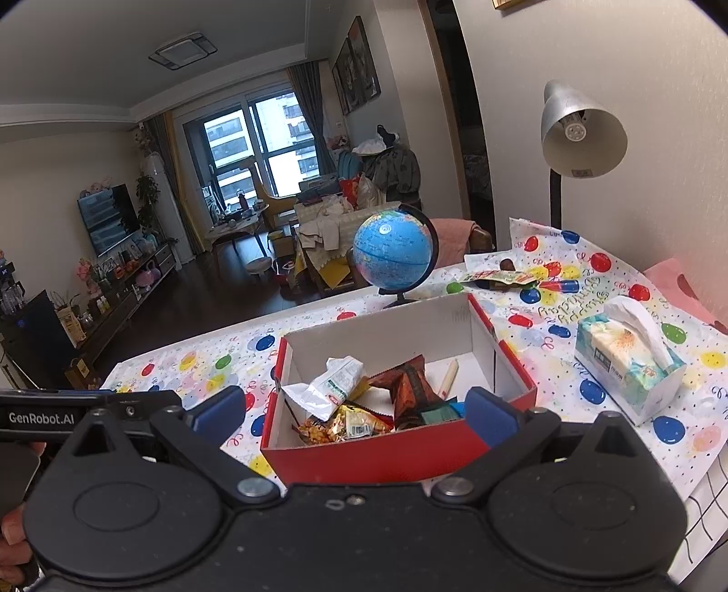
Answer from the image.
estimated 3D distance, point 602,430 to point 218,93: 5.34 m
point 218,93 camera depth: 3.85 m
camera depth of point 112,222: 3.16 m
